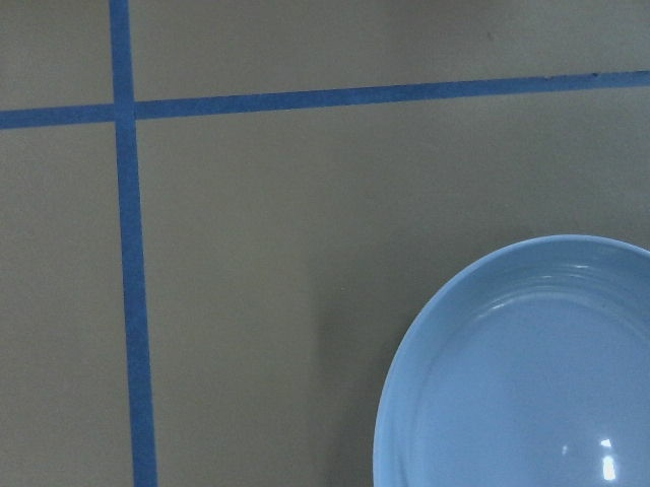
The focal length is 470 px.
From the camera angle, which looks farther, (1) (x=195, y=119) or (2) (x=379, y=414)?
(1) (x=195, y=119)

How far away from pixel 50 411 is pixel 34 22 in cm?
19.5

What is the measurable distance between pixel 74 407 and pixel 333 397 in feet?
0.380

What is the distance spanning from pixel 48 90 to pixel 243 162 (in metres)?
0.104

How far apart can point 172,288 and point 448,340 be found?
133 mm

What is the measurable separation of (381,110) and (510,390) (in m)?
0.156

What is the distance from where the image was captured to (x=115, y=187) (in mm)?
231

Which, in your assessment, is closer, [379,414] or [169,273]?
[379,414]

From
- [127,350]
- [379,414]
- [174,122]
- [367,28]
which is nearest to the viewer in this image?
[379,414]

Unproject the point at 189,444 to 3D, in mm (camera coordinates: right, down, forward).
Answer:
(-61, 89, 212)

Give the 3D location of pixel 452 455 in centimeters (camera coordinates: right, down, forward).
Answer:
(5.8, 9.5, 21.5)

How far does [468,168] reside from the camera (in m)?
0.254

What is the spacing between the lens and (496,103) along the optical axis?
26.4cm

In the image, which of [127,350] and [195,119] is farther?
[195,119]

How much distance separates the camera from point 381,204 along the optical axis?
244 millimetres

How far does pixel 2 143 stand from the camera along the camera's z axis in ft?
0.751

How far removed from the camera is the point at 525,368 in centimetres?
22.7

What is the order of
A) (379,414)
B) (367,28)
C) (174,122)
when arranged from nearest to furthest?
1. (379,414)
2. (174,122)
3. (367,28)

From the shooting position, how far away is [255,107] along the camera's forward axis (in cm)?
24.8

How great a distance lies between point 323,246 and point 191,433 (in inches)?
4.18

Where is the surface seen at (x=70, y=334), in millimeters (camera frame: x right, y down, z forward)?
(-116, 40, 215)

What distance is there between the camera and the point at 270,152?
24.3 centimetres

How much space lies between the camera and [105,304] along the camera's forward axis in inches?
8.63
